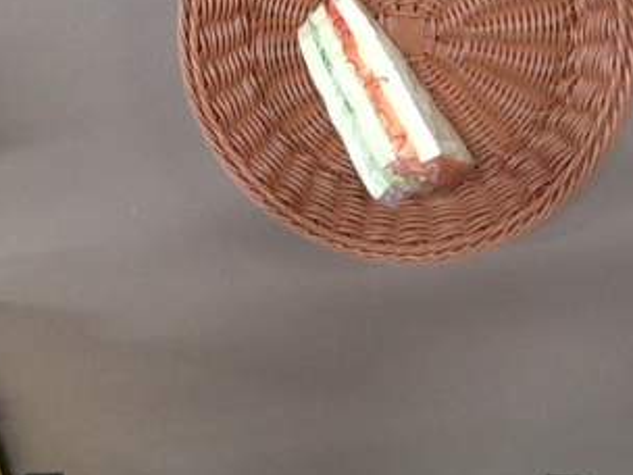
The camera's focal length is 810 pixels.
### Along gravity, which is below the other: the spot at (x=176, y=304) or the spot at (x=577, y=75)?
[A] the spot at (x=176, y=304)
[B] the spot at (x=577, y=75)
[A]

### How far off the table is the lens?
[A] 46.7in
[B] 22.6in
[B]

